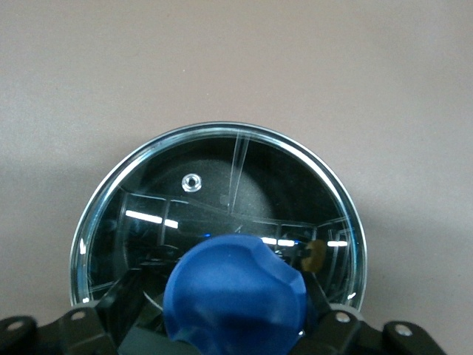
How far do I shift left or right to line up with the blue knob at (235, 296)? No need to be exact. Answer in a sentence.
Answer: The side offset from the fingertips to the blue knob at (235, 296) works out to 0.01 m right.
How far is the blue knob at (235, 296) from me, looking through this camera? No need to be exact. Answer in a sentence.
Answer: Relative to the camera, the blue knob at (235, 296) sits at a depth of 0.12 m.
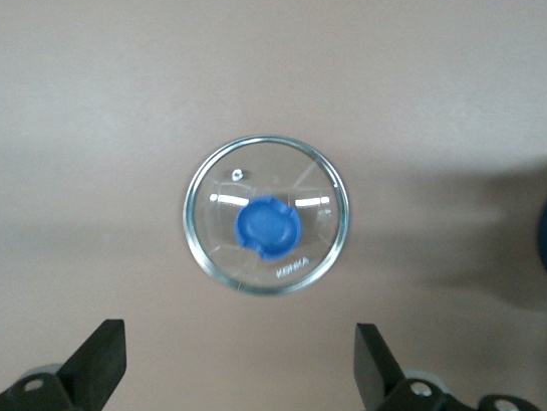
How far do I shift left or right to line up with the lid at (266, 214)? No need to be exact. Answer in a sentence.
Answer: The side offset from the fingertips to the lid at (266, 214) works out to 0.01 m right.
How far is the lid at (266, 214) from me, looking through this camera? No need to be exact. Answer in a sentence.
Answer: Relative to the camera, the lid at (266, 214) sits at a depth of 0.35 m.
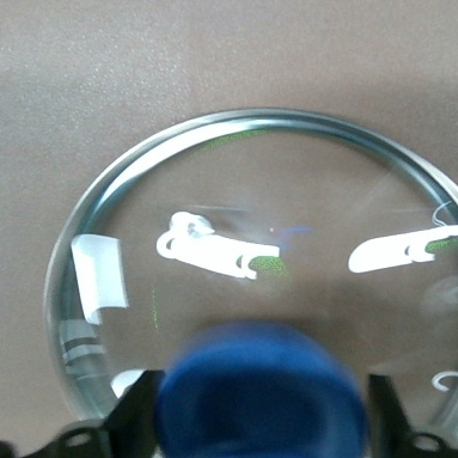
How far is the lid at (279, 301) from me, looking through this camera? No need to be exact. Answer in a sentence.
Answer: Relative to the camera, the lid at (279, 301) sits at a depth of 0.18 m.
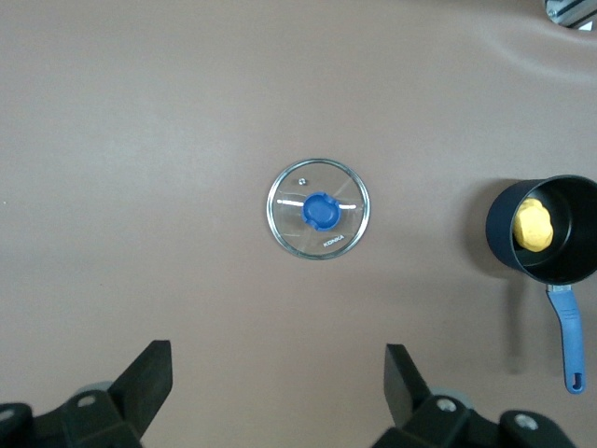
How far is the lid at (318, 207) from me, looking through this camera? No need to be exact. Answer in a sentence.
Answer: Relative to the camera, the lid at (318, 207) sits at a depth of 0.55 m.
